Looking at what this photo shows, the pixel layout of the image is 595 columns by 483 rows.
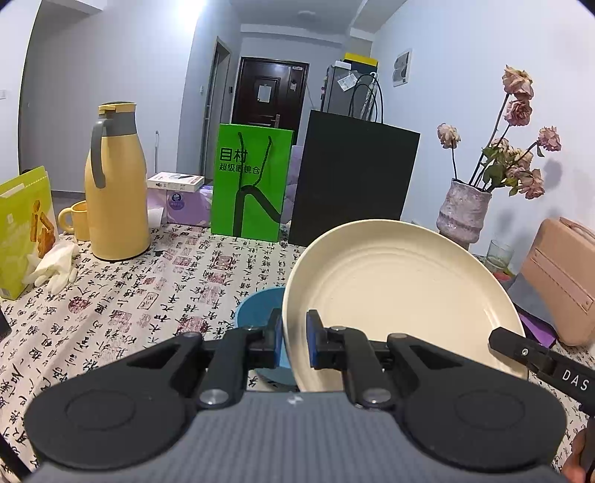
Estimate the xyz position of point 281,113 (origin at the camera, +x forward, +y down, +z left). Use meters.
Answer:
(4.513, -2.367, 0.254)

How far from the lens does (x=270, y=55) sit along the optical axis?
158.63 inches

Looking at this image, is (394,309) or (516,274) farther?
(516,274)

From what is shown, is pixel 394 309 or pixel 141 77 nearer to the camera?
pixel 394 309

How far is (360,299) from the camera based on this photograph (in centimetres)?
19.7

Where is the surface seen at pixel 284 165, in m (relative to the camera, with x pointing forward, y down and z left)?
(0.627, -0.189, 0.027)

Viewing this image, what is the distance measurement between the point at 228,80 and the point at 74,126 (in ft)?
8.458

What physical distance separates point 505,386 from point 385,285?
0.159 meters

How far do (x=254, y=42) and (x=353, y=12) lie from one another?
2.002 metres

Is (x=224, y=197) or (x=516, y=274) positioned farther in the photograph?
(x=516, y=274)

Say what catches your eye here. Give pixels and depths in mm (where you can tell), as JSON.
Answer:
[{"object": "tan case", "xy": [562, 279]}, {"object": "yellow thermos", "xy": [117, 182], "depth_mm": 439}, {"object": "blue bowl", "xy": [257, 308], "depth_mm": 371}]

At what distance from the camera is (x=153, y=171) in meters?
2.685

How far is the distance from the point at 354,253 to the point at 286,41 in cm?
514.9

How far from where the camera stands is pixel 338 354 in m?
0.096

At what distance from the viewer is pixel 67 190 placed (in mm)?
2647

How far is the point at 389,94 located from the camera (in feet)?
7.676

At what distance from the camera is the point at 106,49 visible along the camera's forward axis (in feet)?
6.512

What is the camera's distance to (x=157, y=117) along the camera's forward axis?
2.434 meters
